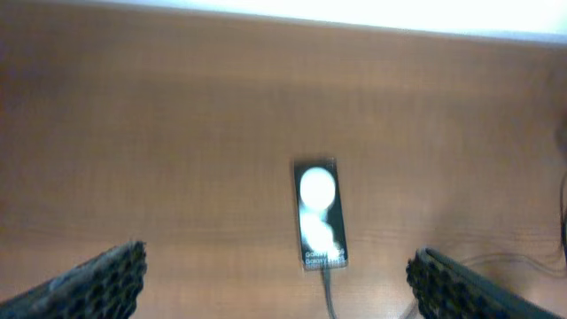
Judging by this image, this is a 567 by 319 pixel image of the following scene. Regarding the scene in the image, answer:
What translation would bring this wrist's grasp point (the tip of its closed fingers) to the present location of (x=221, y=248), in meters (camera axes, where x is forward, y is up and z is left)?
(0.324, -0.095, 0.090)

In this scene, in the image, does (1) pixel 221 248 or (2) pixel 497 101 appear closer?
(1) pixel 221 248

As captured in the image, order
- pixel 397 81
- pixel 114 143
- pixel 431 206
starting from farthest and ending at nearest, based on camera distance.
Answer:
pixel 397 81 → pixel 431 206 → pixel 114 143

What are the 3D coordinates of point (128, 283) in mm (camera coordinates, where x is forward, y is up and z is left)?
(85, -37, 47)

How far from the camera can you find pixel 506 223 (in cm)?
48.5

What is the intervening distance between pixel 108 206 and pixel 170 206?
0.088 metres

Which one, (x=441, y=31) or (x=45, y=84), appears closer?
(x=45, y=84)

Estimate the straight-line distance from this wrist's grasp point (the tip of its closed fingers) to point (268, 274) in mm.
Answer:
350

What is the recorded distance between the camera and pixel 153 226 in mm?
417

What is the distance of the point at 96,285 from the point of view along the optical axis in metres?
0.071

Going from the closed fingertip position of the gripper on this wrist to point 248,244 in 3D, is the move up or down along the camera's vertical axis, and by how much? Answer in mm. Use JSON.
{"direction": "down", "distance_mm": 91}

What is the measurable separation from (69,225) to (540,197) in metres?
0.768

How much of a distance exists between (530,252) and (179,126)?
0.617m

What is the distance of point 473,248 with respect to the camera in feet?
1.531

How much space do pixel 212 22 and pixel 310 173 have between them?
32.6 centimetres

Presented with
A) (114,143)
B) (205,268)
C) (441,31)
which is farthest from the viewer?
(441,31)

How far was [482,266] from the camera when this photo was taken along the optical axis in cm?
46.1

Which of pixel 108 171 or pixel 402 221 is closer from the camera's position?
pixel 108 171

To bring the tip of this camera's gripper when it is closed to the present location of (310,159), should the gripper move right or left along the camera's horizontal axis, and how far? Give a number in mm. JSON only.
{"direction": "right", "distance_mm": 44}

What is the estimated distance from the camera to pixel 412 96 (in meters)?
0.530

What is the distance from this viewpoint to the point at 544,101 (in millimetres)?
564

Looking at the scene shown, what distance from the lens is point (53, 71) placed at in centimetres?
45.9

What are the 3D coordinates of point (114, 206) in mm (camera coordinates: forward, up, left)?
(417, -68, 247)

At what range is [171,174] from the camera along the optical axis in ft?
1.442

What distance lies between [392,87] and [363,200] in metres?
0.223

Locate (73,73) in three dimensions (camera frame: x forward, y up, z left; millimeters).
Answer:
(463, 141, 341)

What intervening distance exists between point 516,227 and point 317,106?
0.396m
